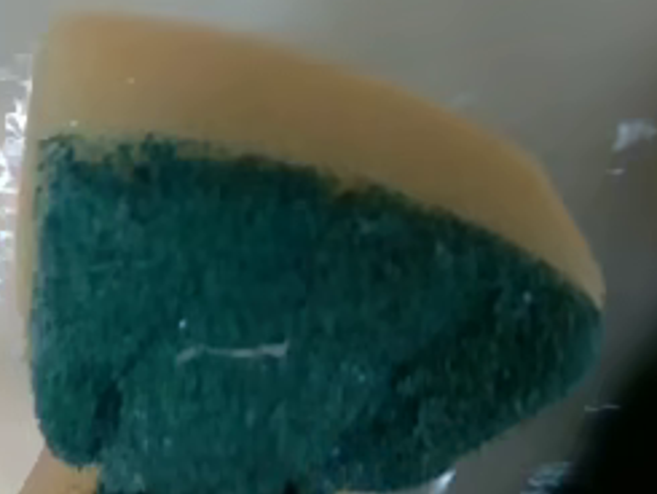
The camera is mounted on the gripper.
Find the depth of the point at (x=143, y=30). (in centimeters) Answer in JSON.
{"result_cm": 12.4}
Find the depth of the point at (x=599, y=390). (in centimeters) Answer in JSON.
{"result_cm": 16.5}
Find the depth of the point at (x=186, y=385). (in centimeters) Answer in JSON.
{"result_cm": 8.9}
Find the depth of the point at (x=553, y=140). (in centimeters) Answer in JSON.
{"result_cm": 14.4}
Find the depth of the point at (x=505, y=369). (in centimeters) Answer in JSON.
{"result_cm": 10.3}
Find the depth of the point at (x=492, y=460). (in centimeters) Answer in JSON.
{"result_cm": 16.8}
